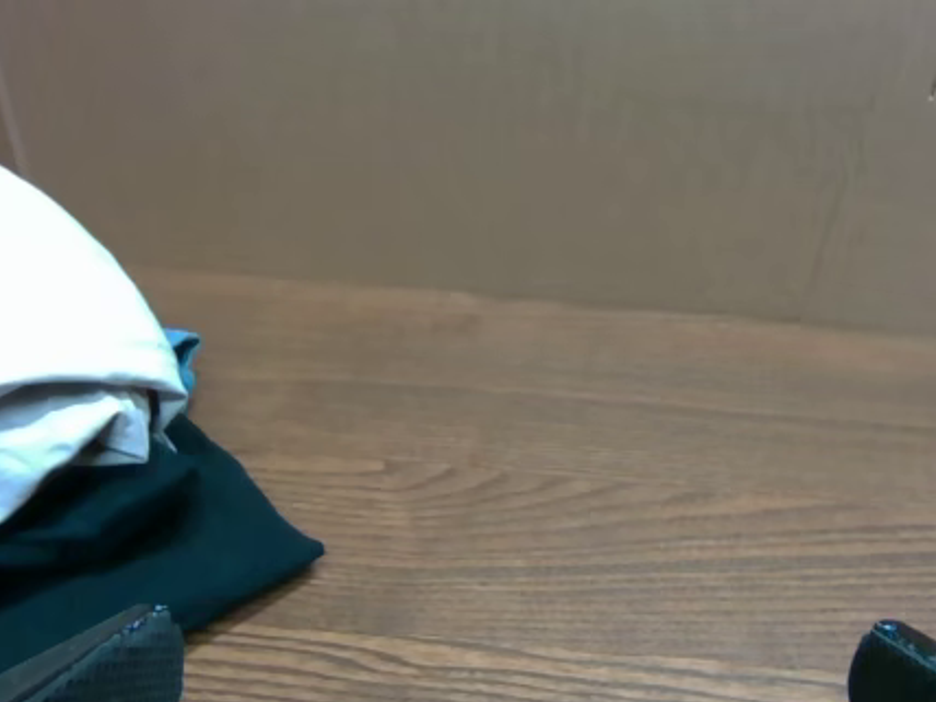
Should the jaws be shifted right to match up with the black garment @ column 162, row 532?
no
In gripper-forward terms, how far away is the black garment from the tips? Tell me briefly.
16.6 cm in the pointing direction.
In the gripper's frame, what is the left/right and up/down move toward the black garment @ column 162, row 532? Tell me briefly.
Go 14.9 cm to the left and 10.7 cm down.
